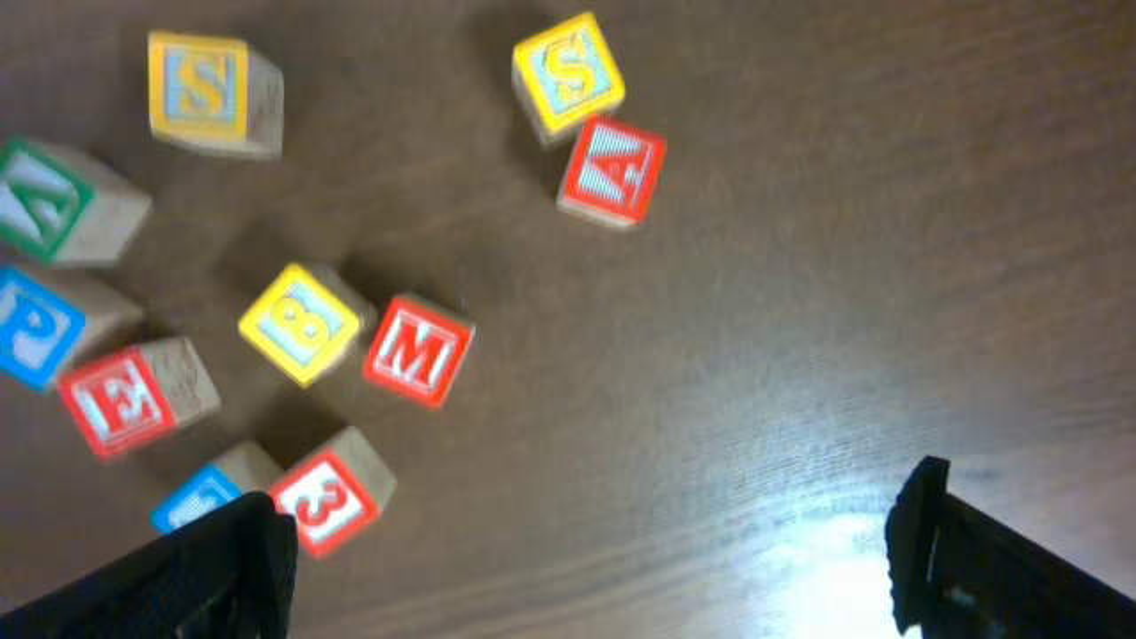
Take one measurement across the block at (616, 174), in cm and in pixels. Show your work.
Physical span ≈ 3.0 cm
Edge pixels: (571, 159), (653, 188)
Apparent span = √((653 - 571)² + (188 - 159)²) = 87 px
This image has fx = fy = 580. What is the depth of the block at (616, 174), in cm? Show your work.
Distance = focal length · physical span / apparent span = 580 · 3.0 / 87 = 20.0 cm
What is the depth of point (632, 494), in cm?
24.5
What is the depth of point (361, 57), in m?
0.218
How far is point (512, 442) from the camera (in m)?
0.238
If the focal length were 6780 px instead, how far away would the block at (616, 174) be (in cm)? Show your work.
Distance = focal length · physical span / apparent span = 6780 · 3.0 / 87 = 233.8 cm
